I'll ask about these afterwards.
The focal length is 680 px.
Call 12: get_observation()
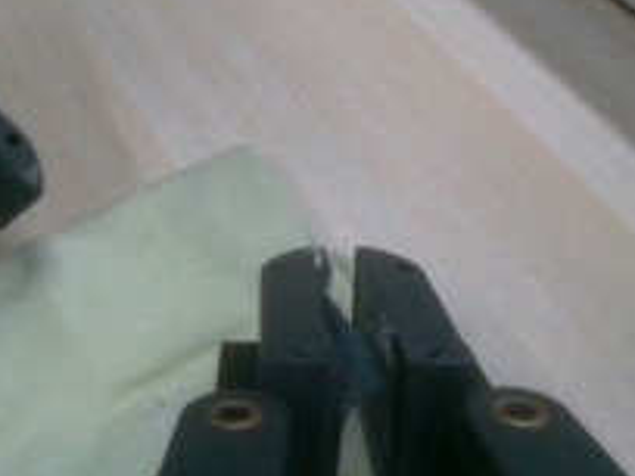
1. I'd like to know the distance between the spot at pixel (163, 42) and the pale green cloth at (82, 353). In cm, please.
9.7 cm.
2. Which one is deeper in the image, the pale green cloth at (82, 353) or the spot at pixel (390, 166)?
The spot at pixel (390, 166).
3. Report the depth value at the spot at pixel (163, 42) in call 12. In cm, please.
19.7 cm.
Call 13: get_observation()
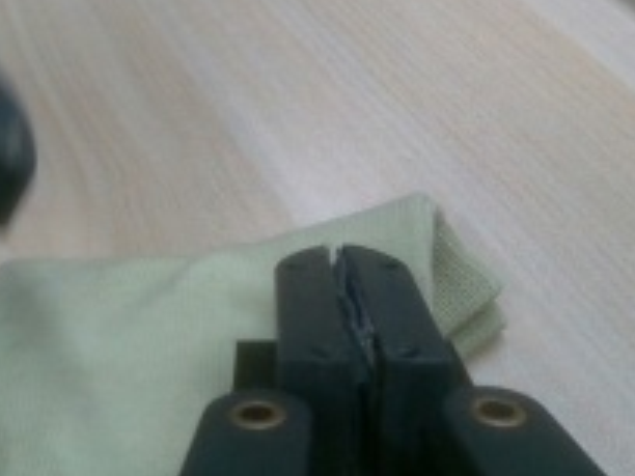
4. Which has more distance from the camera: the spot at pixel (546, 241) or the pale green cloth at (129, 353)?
The spot at pixel (546, 241).
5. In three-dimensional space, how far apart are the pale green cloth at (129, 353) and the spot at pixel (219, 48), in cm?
9.5 cm.
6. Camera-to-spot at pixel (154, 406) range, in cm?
11.3 cm.
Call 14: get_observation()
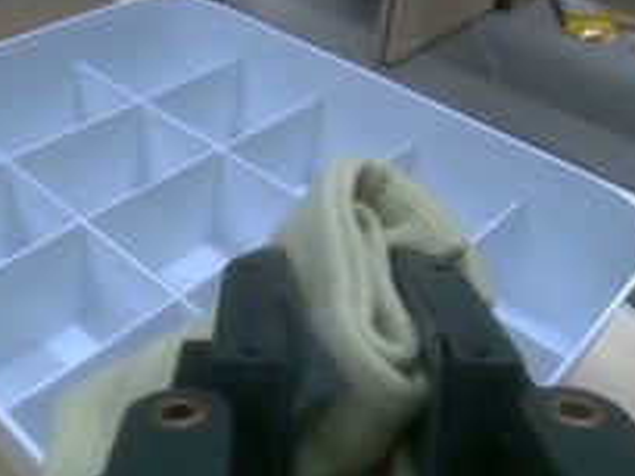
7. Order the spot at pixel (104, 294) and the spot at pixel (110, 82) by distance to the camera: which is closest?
The spot at pixel (104, 294).
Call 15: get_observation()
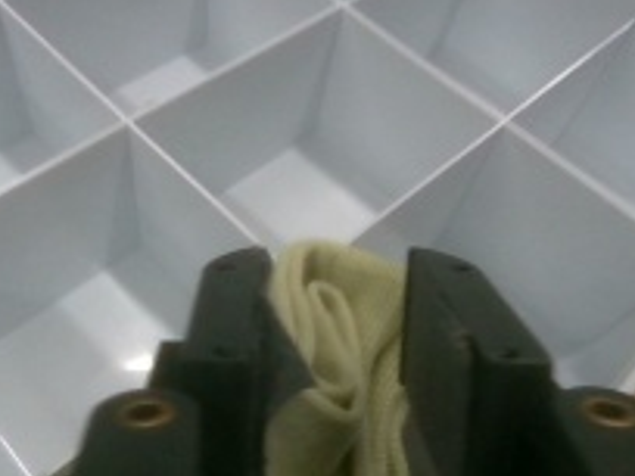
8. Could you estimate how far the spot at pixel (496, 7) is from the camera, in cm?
25.7 cm.
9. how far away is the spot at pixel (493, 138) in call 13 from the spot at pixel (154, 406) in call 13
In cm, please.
9.5 cm.
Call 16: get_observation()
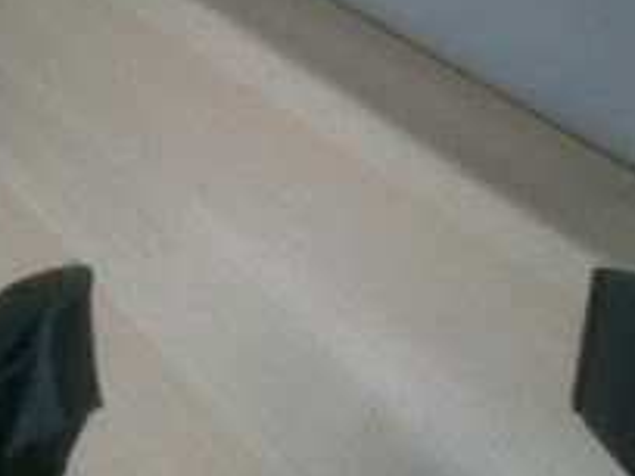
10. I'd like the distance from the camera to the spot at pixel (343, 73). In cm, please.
22.8 cm.
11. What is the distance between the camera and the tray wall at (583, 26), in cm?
17.3 cm.
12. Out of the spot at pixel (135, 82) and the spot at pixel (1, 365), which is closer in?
The spot at pixel (1, 365).
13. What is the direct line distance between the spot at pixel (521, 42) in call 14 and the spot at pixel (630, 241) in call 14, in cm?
177.7 cm.
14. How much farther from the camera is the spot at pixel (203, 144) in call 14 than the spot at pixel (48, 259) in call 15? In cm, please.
15.4 cm.
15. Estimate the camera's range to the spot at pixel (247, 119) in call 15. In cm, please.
21.5 cm.
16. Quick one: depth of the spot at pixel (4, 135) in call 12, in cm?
12.9 cm.
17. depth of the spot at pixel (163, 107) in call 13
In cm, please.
17.2 cm.
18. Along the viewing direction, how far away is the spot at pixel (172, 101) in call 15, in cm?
18.2 cm.
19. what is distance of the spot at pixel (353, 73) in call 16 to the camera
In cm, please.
22.8 cm.
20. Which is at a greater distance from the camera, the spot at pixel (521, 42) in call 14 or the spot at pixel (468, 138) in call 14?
The spot at pixel (521, 42) in call 14.
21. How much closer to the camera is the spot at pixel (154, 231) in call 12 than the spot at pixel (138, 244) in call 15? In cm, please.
4.8 cm.
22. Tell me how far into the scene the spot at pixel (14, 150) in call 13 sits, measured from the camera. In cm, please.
7.9 cm.
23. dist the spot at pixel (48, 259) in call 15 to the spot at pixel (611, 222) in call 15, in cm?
15.2 cm.
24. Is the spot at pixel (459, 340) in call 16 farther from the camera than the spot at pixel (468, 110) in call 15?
No.
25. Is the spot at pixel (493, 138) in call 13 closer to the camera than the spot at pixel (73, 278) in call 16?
No.
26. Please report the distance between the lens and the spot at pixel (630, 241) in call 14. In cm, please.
28.2 cm.
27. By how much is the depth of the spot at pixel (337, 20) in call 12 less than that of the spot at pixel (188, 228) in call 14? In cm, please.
14.1 cm.
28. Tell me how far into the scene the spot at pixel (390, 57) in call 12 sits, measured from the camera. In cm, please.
19.2 cm.
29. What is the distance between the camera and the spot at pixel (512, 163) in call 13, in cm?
15.2 cm.
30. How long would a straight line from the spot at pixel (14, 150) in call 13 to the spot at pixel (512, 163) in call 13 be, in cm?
10.8 cm.
